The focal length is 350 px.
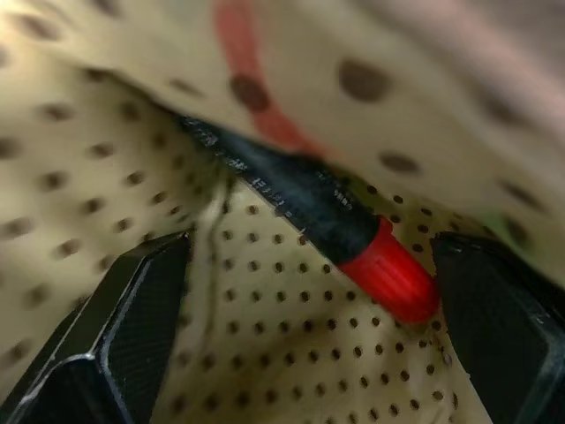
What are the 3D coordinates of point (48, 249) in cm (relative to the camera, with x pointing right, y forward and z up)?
(-4.9, 7.4, -0.8)

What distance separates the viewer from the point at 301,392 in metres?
0.102

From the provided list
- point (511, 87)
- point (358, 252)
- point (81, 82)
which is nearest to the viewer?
point (511, 87)

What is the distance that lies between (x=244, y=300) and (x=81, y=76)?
0.073 meters

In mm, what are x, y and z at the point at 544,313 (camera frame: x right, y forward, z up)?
(47, 60, -18)

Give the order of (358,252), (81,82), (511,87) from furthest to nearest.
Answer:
1. (358,252)
2. (81,82)
3. (511,87)

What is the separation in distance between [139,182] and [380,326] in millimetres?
86

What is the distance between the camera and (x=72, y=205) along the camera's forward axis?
0.077m

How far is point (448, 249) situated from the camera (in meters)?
0.089

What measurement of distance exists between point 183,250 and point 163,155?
2.5 cm

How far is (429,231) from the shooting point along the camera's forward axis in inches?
4.44

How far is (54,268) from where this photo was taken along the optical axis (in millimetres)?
75

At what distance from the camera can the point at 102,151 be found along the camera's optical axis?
0.260 ft

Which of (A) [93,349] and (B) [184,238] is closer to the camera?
(A) [93,349]

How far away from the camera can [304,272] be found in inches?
4.54

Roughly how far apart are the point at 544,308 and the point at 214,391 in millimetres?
80

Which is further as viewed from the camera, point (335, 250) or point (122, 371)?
point (335, 250)

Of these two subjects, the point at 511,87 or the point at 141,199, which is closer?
the point at 511,87

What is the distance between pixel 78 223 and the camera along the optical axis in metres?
0.078

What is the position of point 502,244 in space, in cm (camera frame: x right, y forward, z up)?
(4.9, 7.4, -0.7)

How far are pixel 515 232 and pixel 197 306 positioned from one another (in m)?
0.081

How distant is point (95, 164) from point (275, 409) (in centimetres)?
8.1

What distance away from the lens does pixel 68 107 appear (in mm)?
71
